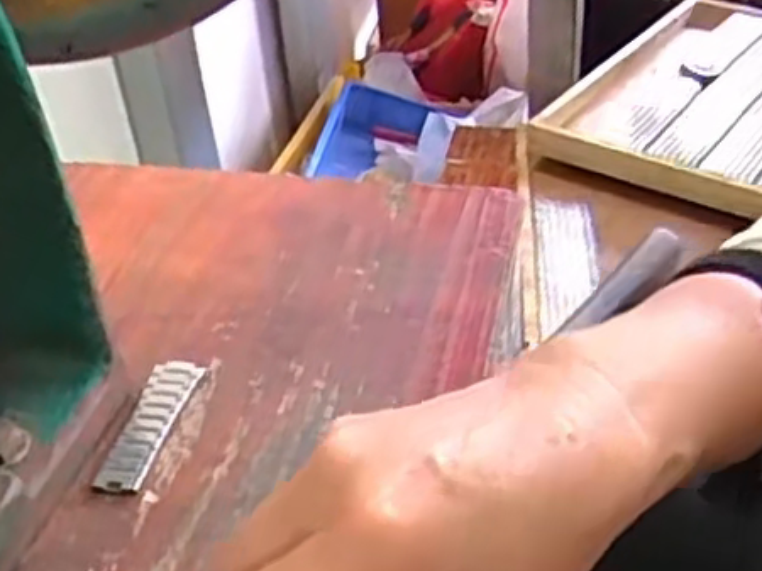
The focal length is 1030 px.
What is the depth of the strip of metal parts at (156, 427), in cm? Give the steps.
Edge pixels: (186, 361), (110, 494)
Real size ≈ 6.2 cm
Apparent size = √((186 - 110)² + (494 - 361)²) = 153 px
Distance = focal length × real size / apparent size = 1030 × 6.2 / 153 = 41.7 cm
